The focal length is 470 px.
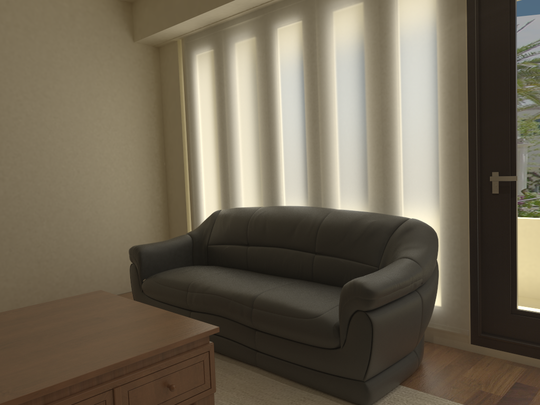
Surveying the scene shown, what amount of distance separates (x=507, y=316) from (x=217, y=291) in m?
1.81

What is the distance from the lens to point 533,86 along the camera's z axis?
2679mm

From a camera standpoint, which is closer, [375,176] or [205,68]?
[375,176]

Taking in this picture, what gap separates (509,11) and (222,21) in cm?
249

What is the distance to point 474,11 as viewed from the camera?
9.24 ft

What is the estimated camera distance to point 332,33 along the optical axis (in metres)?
3.51

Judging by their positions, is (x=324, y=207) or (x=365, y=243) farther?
(x=324, y=207)

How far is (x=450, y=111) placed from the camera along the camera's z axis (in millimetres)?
2948

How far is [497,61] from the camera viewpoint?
2773 mm

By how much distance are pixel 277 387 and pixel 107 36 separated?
3.79 meters

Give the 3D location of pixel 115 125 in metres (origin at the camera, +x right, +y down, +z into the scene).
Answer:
(-1.57, -0.78, 4.76)

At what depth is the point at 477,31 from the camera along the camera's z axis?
9.23 feet

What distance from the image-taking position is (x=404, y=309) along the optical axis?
248 cm

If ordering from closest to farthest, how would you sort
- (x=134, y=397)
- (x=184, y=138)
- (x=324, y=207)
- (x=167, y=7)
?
1. (x=134, y=397)
2. (x=324, y=207)
3. (x=167, y=7)
4. (x=184, y=138)

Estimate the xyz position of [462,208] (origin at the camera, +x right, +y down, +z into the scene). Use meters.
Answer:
(1.21, 0.03, 2.94)

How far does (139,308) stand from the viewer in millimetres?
2572

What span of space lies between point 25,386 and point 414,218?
2.29 m

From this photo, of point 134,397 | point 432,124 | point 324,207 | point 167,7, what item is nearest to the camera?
point 134,397

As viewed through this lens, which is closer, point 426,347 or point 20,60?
point 426,347

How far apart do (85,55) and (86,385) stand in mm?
3622

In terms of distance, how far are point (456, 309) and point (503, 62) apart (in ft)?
5.08

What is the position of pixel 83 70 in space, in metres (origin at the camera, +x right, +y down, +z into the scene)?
(-1.80, -1.27, 4.51)

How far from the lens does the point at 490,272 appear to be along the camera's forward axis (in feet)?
9.49
